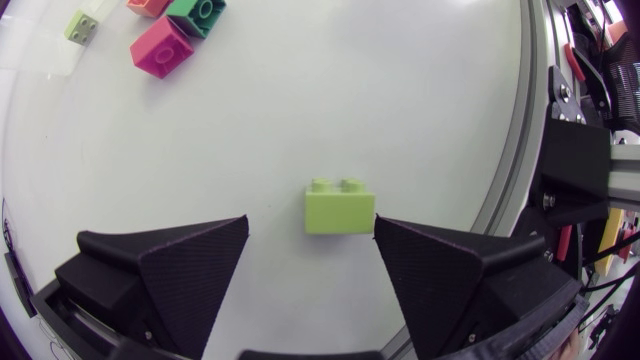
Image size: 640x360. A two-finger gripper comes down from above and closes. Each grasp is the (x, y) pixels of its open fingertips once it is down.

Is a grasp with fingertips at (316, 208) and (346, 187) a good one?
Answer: No

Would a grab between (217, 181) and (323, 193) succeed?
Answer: No

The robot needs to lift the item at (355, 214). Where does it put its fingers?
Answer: [[285, 196], [379, 200]]

